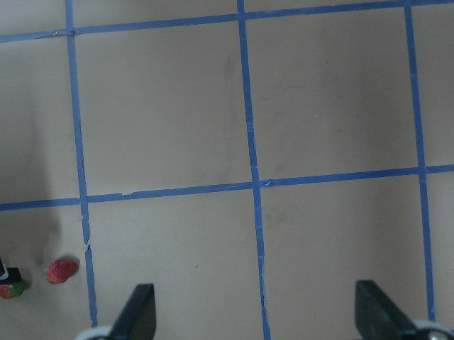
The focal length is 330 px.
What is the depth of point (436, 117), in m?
0.461
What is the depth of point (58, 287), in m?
0.463
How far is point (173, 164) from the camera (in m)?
0.462
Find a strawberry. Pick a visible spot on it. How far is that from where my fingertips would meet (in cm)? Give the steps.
Where the fingertips would meet: pixel (253, 289), depth: about 16.0 cm
Strawberry: pixel (60, 269), depth: about 44.0 cm
Forward = object depth - fingertip depth = 44.0 - 16.0 = 28.0 cm
Right of the fingertips: about -23.6 cm
Down from the fingertips: about 7.4 cm
Total distance = sqrt(forward^2 + right^2 + down^2) = sqrt(28.0^2 + (-23.6)^2 + 7.4^2) = 37.4 cm
